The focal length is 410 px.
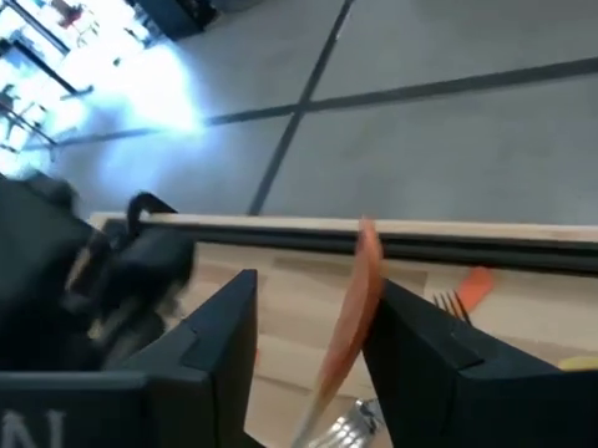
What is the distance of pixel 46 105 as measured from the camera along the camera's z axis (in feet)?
13.077

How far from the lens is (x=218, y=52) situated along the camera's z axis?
2890 mm

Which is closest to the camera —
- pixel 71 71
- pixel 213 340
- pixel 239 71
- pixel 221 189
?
pixel 213 340

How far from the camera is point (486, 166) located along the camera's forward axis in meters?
1.369

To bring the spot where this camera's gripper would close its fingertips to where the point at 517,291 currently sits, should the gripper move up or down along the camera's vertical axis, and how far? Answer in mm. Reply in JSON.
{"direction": "down", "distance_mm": 34}

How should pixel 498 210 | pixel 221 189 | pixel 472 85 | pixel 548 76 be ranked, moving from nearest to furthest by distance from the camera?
pixel 498 210 → pixel 548 76 → pixel 472 85 → pixel 221 189

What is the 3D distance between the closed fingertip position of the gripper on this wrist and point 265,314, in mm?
330

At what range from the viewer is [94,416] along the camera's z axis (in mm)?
34

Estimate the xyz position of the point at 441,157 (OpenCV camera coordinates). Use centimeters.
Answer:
(50.5, -23.8, 147.6)

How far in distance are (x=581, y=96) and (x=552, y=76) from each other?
137 millimetres

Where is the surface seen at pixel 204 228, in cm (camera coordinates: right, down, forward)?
(-12.5, 0.6, 53.2)

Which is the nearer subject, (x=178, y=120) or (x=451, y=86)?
(x=451, y=86)

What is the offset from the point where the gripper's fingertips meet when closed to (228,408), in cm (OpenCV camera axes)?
(-1.6, 1.2, -4.3)

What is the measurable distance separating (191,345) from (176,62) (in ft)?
11.565

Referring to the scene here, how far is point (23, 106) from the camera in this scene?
3.833m

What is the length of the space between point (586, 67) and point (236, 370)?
170.1cm

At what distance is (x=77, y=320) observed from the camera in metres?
0.149

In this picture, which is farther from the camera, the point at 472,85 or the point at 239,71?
the point at 239,71

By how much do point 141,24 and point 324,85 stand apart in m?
2.705

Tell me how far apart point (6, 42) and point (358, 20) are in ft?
11.201

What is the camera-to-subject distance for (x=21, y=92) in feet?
12.481

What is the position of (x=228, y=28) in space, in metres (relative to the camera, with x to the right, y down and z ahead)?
(-0.531, -1.471, 3.011)

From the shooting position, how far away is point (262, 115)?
220.8cm

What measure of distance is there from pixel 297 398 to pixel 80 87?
4599mm

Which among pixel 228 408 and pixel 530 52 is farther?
pixel 530 52

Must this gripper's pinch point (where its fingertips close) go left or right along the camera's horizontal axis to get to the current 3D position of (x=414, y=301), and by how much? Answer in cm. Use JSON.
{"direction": "right", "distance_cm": 2.0}

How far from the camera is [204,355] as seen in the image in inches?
2.40
